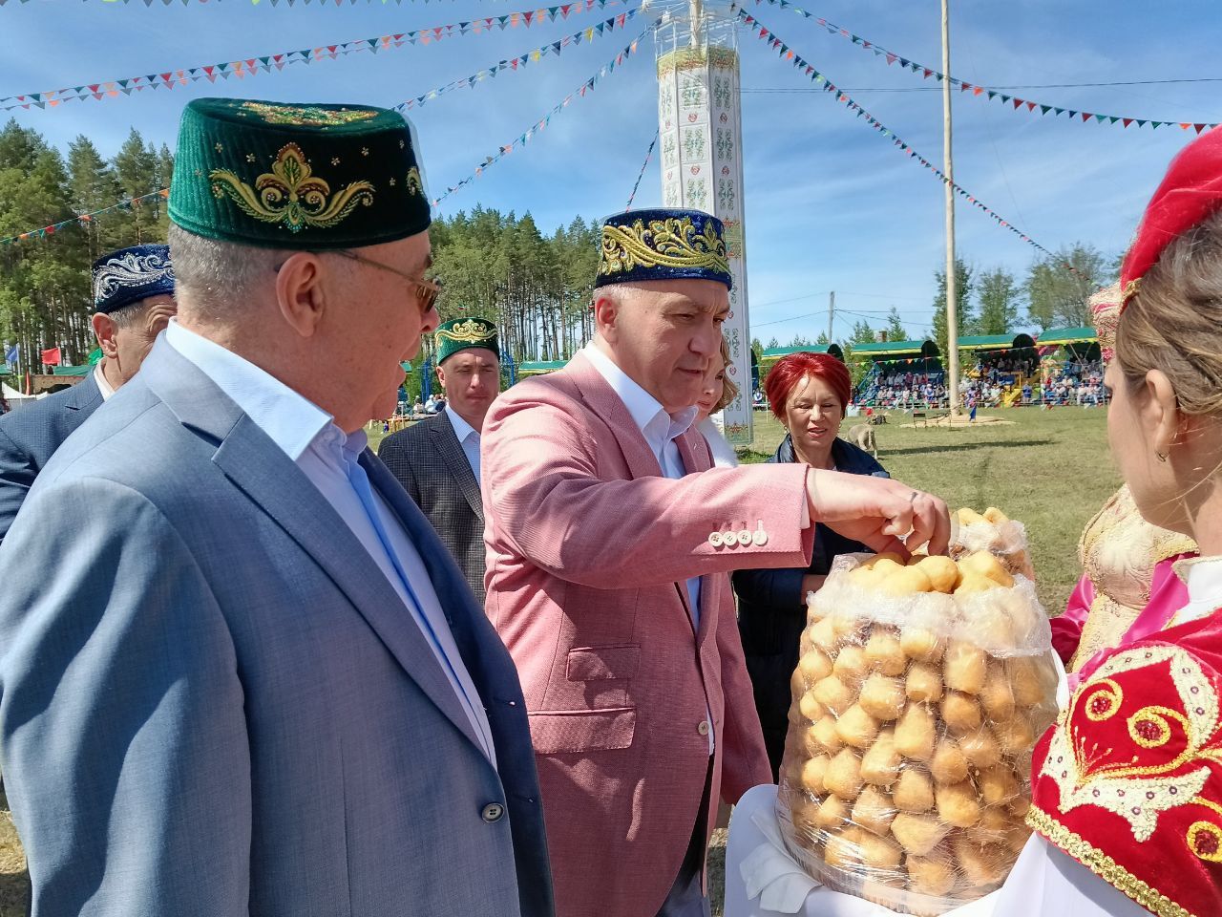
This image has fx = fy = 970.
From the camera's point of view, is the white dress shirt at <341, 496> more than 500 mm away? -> yes
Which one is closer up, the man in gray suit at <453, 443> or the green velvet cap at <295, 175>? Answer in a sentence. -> That would be the green velvet cap.
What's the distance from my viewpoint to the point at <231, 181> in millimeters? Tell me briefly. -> Roughly 784 mm.
